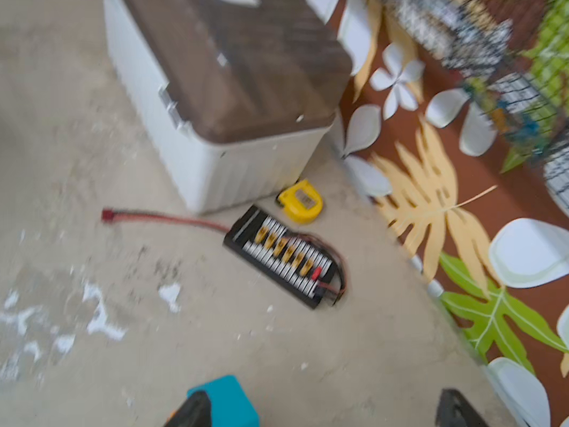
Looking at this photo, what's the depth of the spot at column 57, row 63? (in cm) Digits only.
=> 55.2
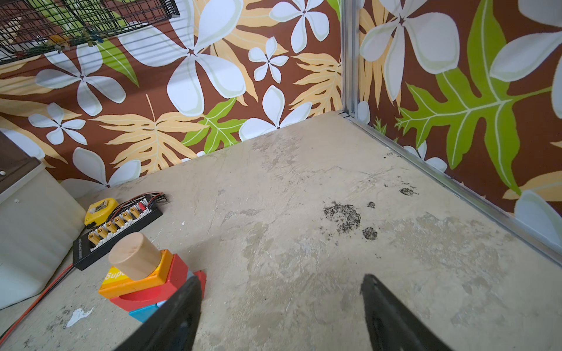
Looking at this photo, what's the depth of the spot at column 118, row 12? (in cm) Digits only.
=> 36.8
